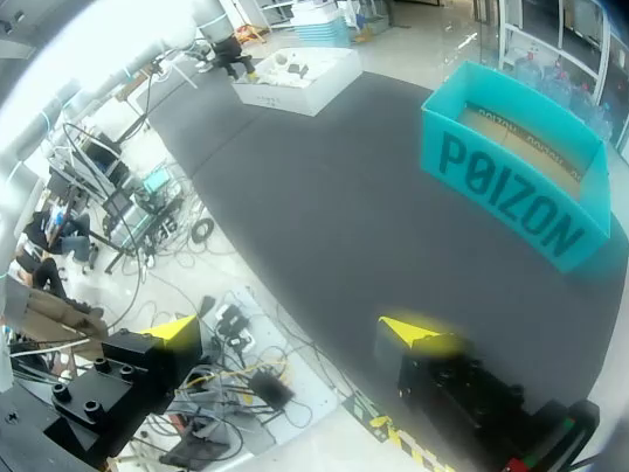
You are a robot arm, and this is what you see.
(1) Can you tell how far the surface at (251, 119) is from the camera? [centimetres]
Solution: approx. 75.2 cm
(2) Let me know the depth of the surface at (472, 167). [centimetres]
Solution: approx. 35.7 cm
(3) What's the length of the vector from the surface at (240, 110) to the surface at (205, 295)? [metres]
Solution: approx. 1.103 m
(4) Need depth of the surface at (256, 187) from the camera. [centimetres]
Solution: approx. 59.2 cm
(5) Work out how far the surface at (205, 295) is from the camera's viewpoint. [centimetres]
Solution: approx. 139.6 cm
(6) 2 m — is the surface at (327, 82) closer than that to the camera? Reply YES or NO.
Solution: YES
